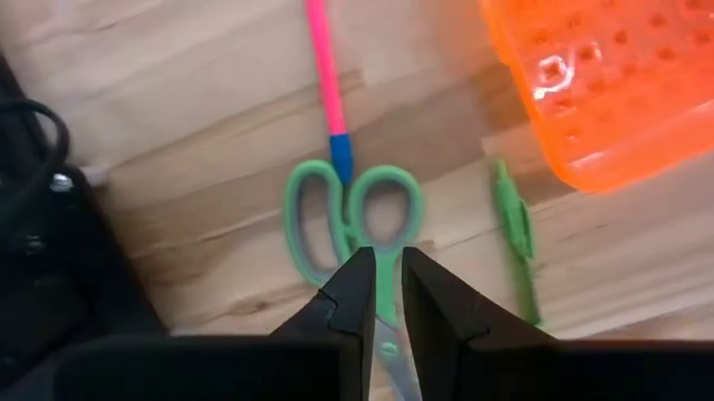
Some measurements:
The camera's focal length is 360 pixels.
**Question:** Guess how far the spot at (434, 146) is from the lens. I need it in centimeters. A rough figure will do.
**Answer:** 19 cm

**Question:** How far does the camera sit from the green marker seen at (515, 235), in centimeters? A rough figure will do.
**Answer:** 20 cm

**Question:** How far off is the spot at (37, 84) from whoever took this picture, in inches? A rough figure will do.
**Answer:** 8 in

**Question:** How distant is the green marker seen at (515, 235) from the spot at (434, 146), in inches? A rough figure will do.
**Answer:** 3 in

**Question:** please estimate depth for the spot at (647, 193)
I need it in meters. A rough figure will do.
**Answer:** 0.20 m

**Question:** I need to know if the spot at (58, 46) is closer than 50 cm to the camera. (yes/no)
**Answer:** yes

